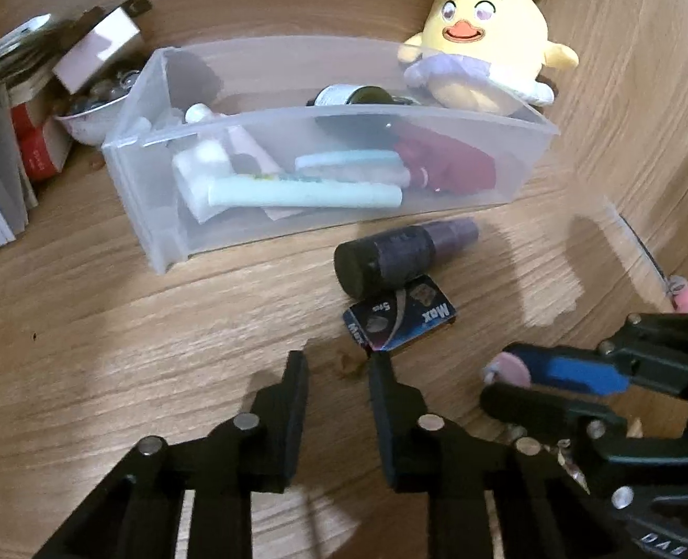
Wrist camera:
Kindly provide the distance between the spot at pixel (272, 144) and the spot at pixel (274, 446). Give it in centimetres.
Roughly 10.7 centimetres in a straight line.
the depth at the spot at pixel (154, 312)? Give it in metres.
It's roughly 0.134 metres from the lens.
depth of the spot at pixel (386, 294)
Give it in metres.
I'd say 0.149 metres.
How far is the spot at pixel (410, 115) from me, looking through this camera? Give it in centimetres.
Depth: 12.8 centimetres.
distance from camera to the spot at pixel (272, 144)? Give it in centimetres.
I'd say 11.9 centimetres.
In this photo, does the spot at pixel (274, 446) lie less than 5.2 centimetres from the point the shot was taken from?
No
